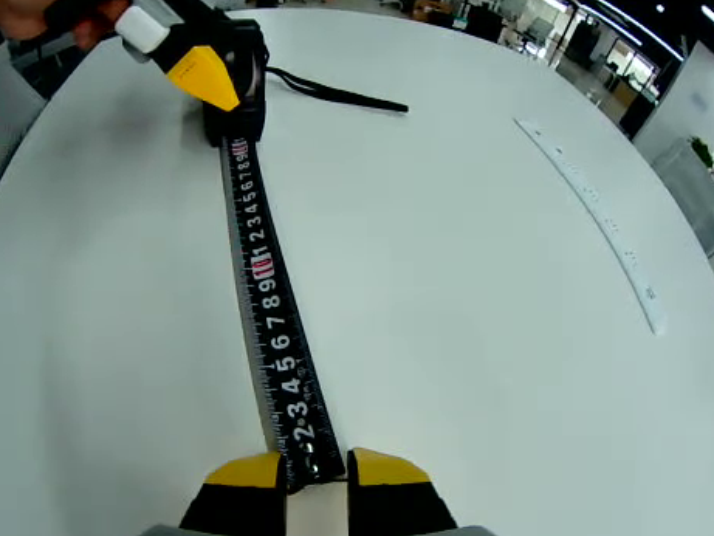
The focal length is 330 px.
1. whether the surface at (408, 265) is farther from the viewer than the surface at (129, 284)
Yes
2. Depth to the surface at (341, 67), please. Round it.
About 13 inches
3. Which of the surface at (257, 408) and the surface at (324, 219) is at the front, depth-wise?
The surface at (257, 408)
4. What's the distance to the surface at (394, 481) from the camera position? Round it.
About 3 inches
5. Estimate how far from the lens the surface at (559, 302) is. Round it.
About 8 inches
